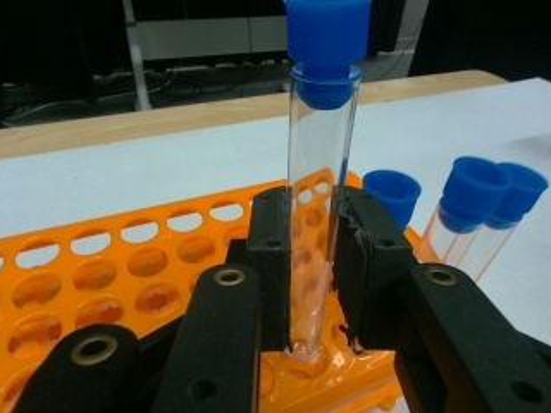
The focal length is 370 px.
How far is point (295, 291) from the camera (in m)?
0.09
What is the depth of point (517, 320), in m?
0.22
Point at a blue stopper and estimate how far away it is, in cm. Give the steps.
Pixel: (479, 181)
Edges: (453, 231), (488, 162)
Apparent size = sqrt((488 - 453)**2 + (231 - 162)**2) = 77 px
True size ~ 2.3 cm
Depth = focal length * true size / apparent size = 370 * 2.3 / 77 = 11.1 cm
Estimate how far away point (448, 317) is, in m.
0.06
